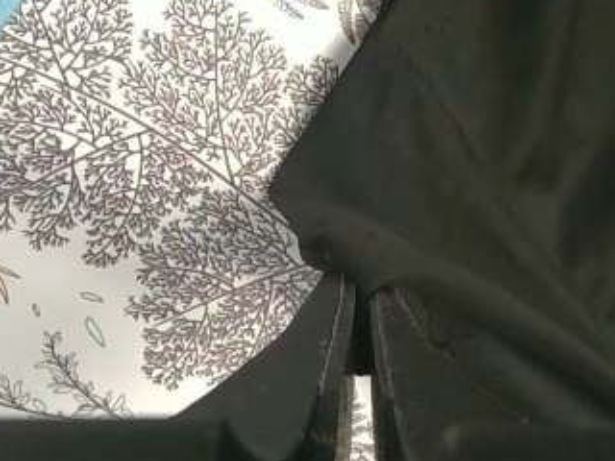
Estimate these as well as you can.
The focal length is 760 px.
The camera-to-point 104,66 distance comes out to twenty centimetres.
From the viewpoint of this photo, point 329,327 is eleven centimetres away.
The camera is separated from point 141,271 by twenty-one centimetres.
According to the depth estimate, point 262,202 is twenty-one centimetres from the camera.
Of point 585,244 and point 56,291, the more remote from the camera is point 585,244.
